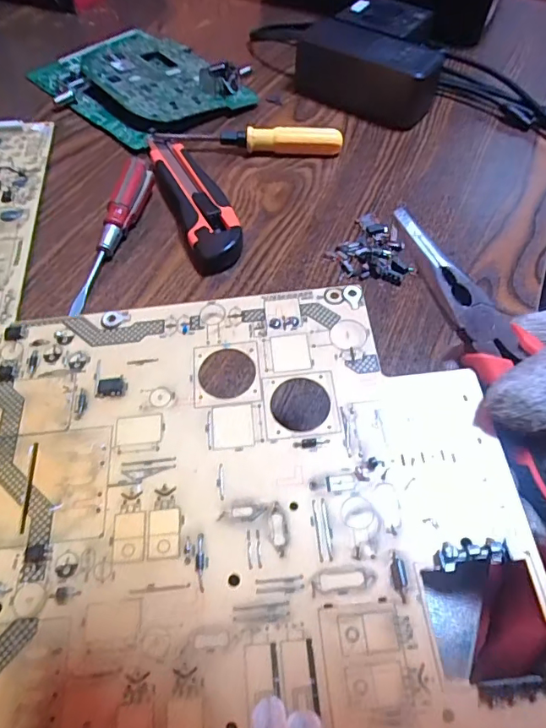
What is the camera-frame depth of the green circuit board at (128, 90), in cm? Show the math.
Edge pixels: (28, 74), (257, 102)
Real size across the line of sight ≈ 22.3 cm
Size in pixels = sqrt((257 - 28)^2 + (102 - 74)^2) = 231 px
Focal length ≈ 490 px
Distance from the camera = focal length * real size / size in pixels = 490 * 22.3 / 231 = 47.3 cm
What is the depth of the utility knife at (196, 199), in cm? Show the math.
Edge pixels: (165, 141), (224, 271)
Real size across the line of sight ≈ 11.1 cm
Size in pixels = sqrt((224 - 165)^2 + (271 - 141)^2) = 143 px
Distance from the camera = focal length * real size / size in pixels = 490 * 11.1 / 143 = 38.0 cm
